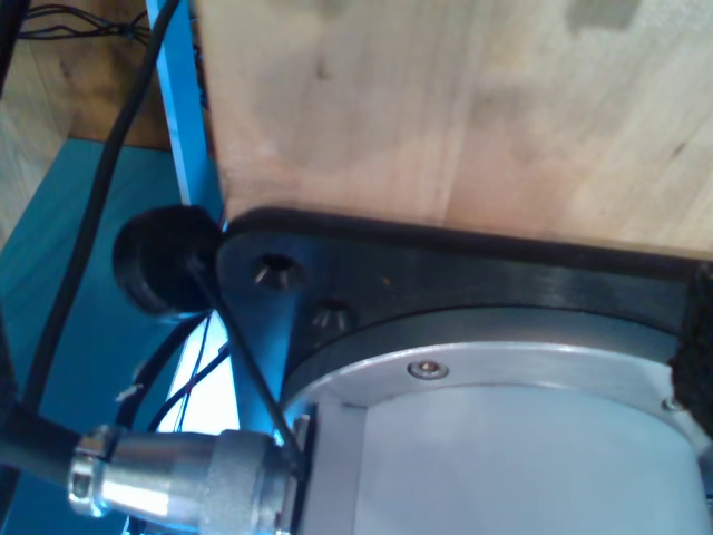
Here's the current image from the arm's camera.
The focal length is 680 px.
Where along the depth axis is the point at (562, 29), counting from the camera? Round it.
4 inches
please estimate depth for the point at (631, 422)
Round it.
6 inches
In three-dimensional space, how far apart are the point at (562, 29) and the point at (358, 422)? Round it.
4 inches
